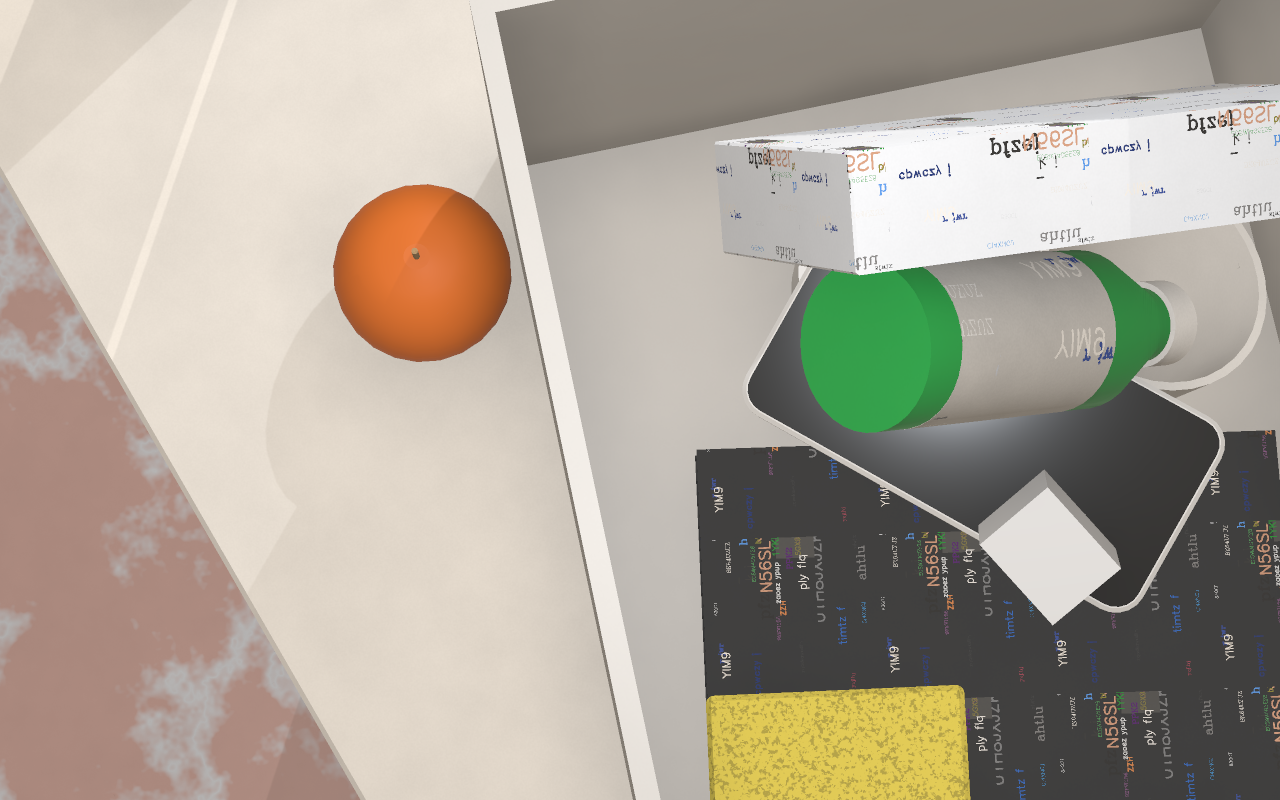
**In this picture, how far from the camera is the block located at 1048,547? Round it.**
93cm

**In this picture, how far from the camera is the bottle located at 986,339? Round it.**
86cm

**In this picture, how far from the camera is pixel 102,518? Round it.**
202cm

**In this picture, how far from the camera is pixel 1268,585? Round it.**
107cm

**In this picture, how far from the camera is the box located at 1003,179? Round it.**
84cm

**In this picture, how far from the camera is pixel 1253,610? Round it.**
107cm

